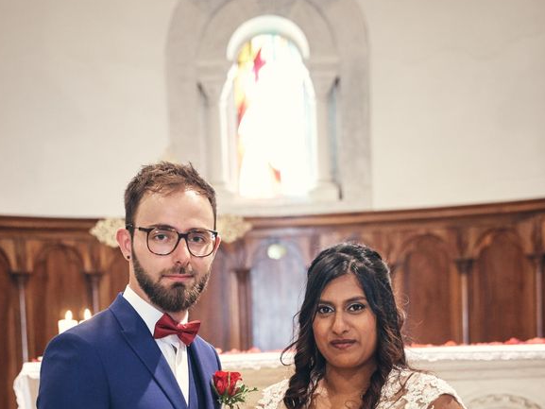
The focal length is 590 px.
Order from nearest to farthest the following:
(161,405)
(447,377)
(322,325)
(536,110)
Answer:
(161,405) → (322,325) → (447,377) → (536,110)

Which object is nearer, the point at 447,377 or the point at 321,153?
the point at 447,377

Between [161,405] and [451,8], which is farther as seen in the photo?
[451,8]

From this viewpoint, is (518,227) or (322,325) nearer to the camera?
(322,325)

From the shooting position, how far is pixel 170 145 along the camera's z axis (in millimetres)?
5947

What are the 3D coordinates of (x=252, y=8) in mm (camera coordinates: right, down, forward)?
(-208, -2053, 6167)

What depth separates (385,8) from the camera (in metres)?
6.04

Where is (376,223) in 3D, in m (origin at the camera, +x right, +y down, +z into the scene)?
(1.06, 0.19, 6.04)

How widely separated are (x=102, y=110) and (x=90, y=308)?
6.50 ft

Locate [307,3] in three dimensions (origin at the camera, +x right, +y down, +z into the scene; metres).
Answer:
(0.37, -2.11, 6.16)

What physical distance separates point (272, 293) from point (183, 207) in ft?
15.0

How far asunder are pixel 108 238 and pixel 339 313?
3.57 meters

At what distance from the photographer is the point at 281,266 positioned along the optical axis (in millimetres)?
6182

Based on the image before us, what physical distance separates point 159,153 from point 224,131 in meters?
0.79

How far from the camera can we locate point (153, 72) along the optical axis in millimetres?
5994

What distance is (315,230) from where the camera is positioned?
6111 mm

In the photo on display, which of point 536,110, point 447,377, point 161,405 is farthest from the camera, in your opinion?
point 536,110

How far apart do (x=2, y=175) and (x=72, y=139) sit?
2.40 ft

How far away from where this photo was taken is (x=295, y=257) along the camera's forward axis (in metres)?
6.17

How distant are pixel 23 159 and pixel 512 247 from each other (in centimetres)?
483

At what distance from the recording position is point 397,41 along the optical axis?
602 cm

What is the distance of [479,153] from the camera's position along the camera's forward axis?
5.92 metres

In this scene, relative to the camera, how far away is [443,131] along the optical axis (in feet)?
19.7
